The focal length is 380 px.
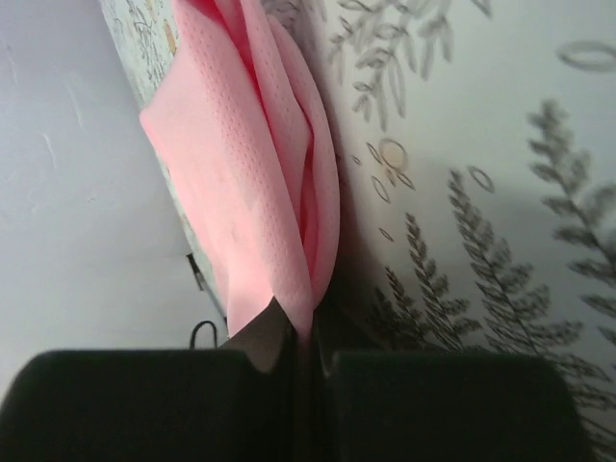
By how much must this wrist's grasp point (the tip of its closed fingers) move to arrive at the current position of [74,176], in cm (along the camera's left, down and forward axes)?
(37.7, -11.4, 45.7)

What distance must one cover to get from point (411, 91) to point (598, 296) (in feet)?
0.144

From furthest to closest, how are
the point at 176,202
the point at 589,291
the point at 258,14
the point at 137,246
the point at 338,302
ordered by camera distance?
the point at 137,246 → the point at 176,202 → the point at 338,302 → the point at 258,14 → the point at 589,291

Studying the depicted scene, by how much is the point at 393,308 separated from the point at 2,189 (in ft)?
2.222

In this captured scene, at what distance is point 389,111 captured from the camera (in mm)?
76

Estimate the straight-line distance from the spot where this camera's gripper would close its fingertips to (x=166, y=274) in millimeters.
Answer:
675

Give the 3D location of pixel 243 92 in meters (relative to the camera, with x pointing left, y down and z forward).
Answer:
(0.016, -0.036, 0.094)

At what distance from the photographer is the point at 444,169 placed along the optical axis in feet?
0.225

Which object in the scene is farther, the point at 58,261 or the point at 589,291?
the point at 58,261

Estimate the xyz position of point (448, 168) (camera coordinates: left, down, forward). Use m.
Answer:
(-0.025, -0.012, 0.068)

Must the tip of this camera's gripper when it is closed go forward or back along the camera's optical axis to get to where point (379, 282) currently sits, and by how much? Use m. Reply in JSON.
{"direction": "back", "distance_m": 0.043}

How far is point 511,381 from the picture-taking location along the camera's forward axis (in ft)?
0.106

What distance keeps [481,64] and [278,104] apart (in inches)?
2.00

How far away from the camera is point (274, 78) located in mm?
91

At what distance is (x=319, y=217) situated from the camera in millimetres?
102

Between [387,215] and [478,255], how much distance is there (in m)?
0.026

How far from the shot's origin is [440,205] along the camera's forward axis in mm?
73

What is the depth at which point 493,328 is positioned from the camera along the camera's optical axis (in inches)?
2.87

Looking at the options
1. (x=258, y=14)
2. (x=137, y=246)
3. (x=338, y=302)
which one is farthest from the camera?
(x=137, y=246)

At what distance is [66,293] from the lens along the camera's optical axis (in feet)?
2.208

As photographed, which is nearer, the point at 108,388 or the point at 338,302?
the point at 108,388

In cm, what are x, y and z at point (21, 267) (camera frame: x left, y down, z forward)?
(47.6, 5.3, 62.0)

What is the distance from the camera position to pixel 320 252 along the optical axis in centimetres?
10.4

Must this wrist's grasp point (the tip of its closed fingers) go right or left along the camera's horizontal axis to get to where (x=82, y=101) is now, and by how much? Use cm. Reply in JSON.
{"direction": "left", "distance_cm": 34.4}

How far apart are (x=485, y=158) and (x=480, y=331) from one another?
0.037 metres

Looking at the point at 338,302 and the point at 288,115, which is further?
the point at 338,302
